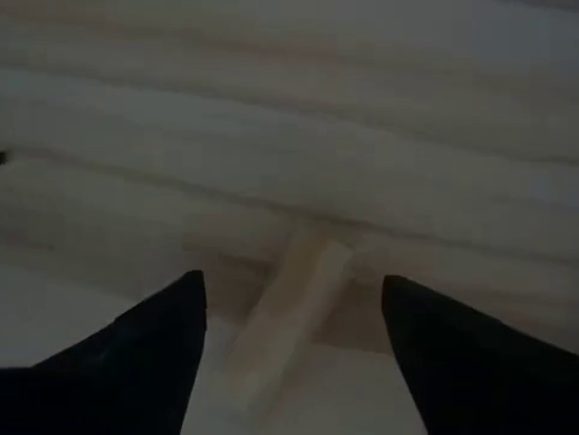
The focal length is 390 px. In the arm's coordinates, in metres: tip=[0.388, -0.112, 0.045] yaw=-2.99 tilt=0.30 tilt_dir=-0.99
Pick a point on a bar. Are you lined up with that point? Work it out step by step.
Bar: at (290, 307)
Where the gripper would land: (305, 253)
Gap right in the picture ≈ -0.005 m
Gap up in the picture ≈ -0.022 m
Picture right, in the arm's axes = (cos(yaw), sin(yaw)) = (cos(-2.99), sin(-2.99)) = (-0.989, -0.151)
Picture up, in the arm's axes = (-sin(yaw), cos(yaw)) = (0.151, -0.989)
Move = gap right × picture right + gap up × picture up = -0.005 × (-0.989, -0.151) + (-0.022) × (0.151, -0.989) = (0.002, 0.023) m
Target = tip + move = (0.388, -0.112) + (0.002, 0.023) = (0.390, -0.089) m
Length of the move = √(0.002² + 0.023²) = 0.023 m
Lined up (within 0.02 m)? 0.023 ≥ 0.02, so no
